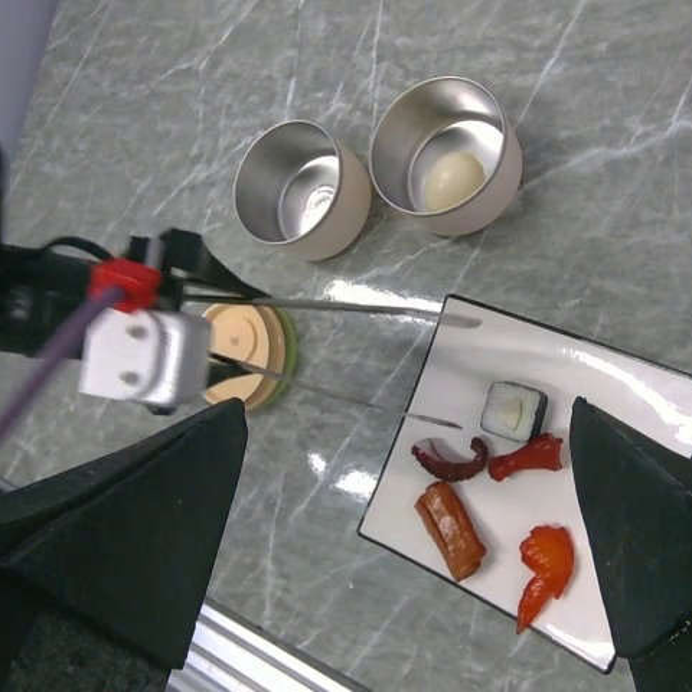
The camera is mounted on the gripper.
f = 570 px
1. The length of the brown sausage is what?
72 mm
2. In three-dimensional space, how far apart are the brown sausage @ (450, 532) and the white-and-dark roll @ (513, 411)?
106 mm
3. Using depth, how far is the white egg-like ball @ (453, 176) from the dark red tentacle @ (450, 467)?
233 mm
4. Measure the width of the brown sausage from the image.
33 mm
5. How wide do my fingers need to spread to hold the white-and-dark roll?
42 mm
